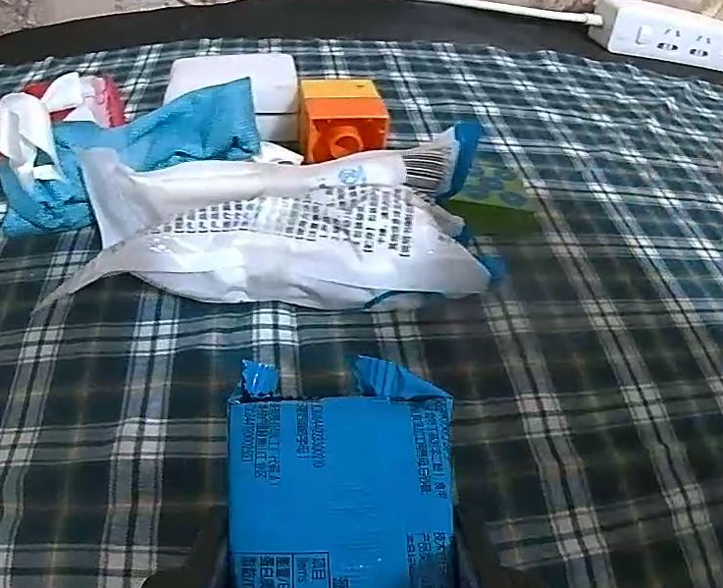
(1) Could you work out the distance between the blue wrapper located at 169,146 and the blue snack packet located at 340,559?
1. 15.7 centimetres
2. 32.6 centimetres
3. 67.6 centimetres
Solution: 1
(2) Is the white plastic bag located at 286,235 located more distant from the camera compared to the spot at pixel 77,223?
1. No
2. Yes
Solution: 1
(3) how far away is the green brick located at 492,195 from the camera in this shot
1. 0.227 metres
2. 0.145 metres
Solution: 1
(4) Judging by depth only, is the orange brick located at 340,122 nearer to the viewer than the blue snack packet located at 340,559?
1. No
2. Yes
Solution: 1
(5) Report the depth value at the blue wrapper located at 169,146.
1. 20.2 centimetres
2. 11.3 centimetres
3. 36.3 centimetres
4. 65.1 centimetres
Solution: 1
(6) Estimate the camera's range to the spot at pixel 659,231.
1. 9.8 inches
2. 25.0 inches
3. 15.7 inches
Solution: 1
